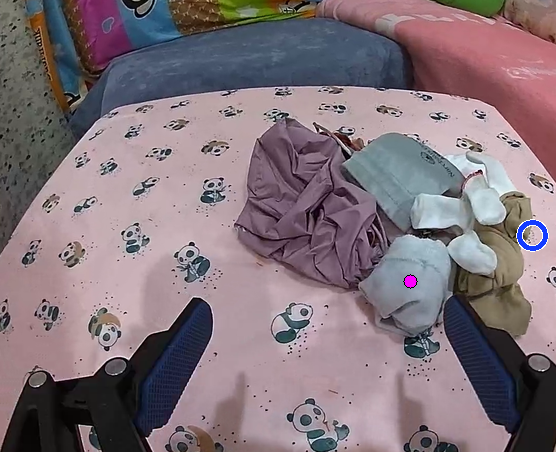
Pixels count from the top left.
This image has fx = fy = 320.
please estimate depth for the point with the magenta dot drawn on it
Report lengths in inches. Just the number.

6.5

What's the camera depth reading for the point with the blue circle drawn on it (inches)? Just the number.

8.8

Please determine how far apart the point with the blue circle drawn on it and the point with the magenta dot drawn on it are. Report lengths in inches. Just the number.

6.7

